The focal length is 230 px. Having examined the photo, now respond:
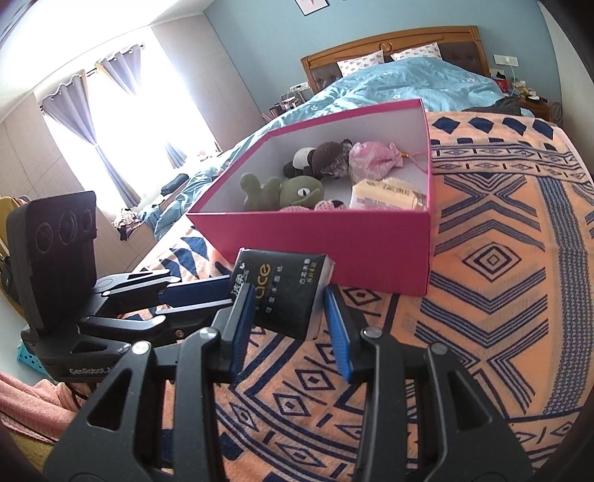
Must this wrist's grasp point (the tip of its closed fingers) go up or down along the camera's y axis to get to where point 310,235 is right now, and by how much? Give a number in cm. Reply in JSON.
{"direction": "up", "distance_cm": 3.4}

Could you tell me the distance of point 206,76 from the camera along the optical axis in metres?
2.066

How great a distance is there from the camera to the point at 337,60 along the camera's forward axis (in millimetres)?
1643

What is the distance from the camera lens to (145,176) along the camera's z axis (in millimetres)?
2082

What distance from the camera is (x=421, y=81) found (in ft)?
3.318

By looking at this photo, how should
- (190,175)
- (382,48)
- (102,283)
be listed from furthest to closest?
(190,175)
(382,48)
(102,283)

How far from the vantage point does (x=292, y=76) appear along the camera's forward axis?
6.946 feet

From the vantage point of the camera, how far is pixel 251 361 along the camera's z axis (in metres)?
0.212

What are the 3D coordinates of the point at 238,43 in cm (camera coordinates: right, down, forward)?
(-60.3, -230.5, 202.4)

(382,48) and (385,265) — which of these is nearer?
(385,265)

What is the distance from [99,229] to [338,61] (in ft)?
8.728

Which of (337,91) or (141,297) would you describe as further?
(337,91)

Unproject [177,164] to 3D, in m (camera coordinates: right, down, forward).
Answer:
(-1.244, -0.769, 2.285)

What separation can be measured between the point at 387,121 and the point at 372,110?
0.089 feet

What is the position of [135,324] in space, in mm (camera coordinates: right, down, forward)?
(-81, 49, 95)

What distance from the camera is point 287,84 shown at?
7.276ft

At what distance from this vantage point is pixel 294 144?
0.408 meters

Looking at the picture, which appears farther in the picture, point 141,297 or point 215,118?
point 215,118

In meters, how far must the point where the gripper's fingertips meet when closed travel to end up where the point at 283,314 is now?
0.013

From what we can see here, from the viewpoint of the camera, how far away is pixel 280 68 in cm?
209.1

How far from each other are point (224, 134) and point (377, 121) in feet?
8.099

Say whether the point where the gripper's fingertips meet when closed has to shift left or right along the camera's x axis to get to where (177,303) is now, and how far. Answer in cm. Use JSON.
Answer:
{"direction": "left", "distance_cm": 8.0}

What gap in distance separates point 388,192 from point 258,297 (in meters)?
0.144

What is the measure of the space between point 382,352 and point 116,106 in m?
2.768

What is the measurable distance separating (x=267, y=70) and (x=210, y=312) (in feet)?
9.351

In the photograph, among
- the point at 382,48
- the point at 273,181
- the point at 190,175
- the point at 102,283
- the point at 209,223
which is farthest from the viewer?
the point at 190,175

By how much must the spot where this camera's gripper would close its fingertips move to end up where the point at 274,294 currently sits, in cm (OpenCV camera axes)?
(-0.8, -0.2, -0.3)
